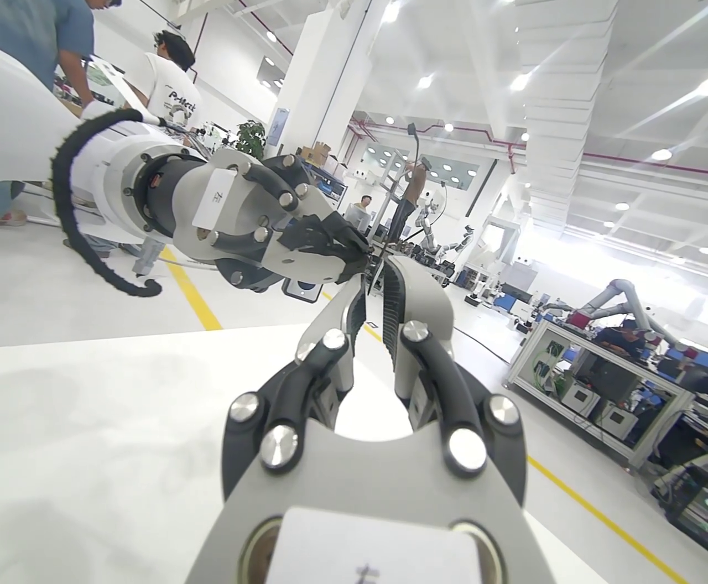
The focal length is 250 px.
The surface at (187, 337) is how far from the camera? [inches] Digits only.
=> 18.8
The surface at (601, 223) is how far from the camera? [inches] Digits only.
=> 229.4
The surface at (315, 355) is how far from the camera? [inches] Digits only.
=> 3.1
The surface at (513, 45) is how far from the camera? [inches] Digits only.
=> 141.3
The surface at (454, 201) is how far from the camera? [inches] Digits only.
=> 260.7
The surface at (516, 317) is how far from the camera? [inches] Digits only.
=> 236.7
